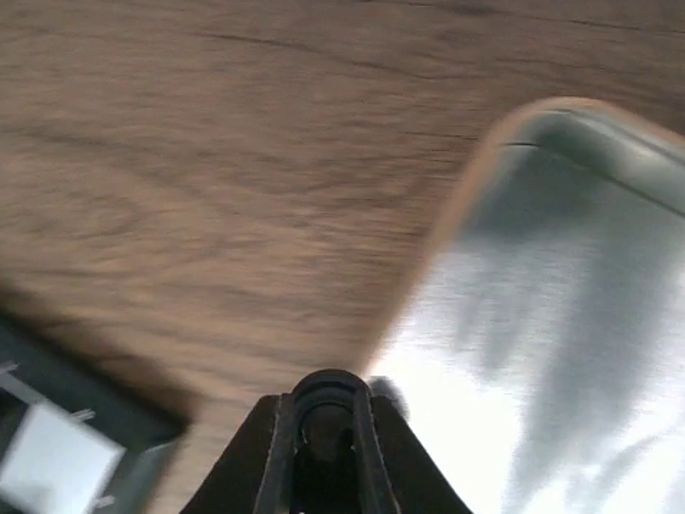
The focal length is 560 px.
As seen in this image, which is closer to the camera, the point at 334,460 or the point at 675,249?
the point at 334,460

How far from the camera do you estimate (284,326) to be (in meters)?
0.19

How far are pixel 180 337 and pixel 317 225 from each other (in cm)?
6.2

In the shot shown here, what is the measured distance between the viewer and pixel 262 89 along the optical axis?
0.632ft

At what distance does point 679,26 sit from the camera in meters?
0.18

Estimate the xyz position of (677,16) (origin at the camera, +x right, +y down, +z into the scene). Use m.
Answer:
(0.108, -0.078, 0.181)

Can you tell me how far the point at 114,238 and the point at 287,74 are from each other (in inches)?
3.34

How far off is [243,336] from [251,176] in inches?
2.17

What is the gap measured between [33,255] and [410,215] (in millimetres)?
137

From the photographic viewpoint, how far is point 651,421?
181 millimetres

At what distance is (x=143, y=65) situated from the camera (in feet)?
0.65

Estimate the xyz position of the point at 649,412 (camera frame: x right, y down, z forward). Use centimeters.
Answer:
(9.5, 4.8, 18.1)

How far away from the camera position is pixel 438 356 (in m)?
0.19

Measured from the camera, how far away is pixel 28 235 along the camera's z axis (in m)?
0.20

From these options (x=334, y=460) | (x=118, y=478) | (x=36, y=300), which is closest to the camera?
(x=334, y=460)

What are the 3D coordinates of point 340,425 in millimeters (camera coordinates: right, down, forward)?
(0, 27, 94)

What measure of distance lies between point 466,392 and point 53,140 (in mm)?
171

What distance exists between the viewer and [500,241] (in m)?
0.18

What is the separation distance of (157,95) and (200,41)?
0.082 ft

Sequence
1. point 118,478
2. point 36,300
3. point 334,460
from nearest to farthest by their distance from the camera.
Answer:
point 334,460 → point 118,478 → point 36,300

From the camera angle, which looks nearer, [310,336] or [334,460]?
[334,460]

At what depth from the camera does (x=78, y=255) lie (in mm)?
198
